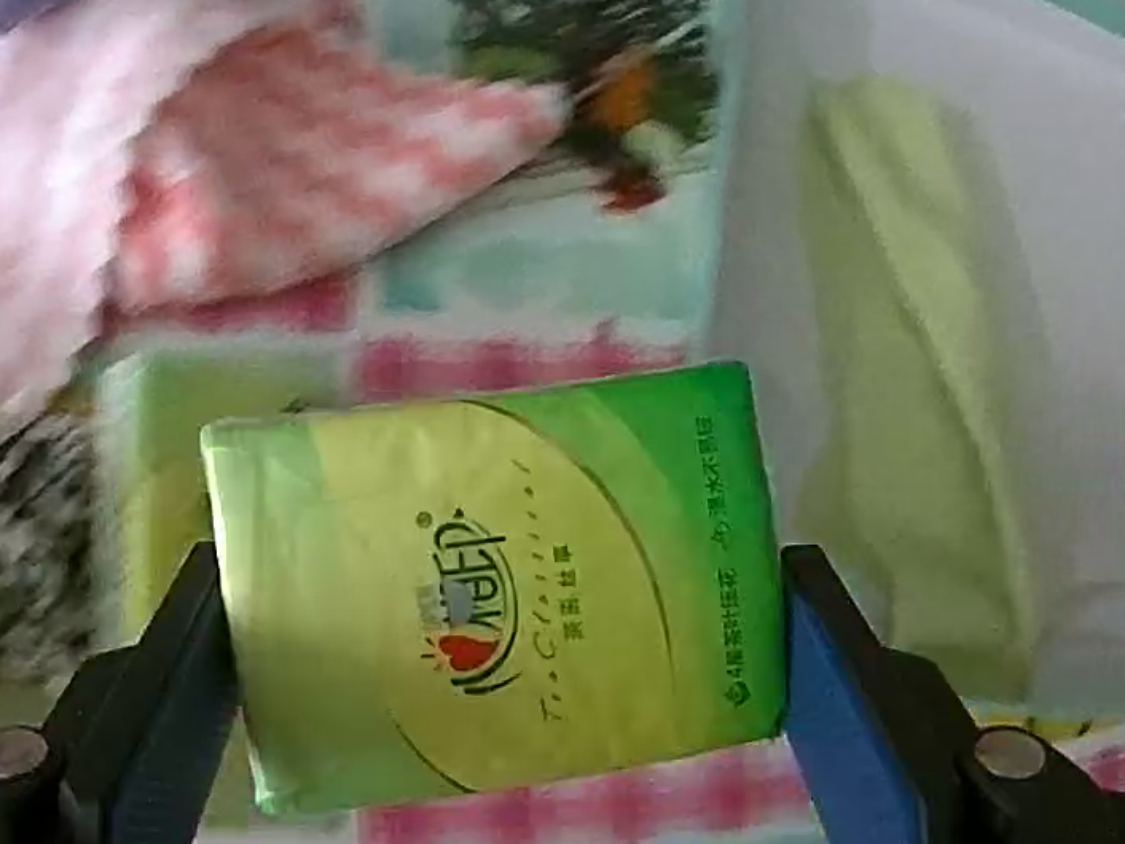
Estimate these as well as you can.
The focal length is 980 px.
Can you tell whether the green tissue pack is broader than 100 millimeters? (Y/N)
N
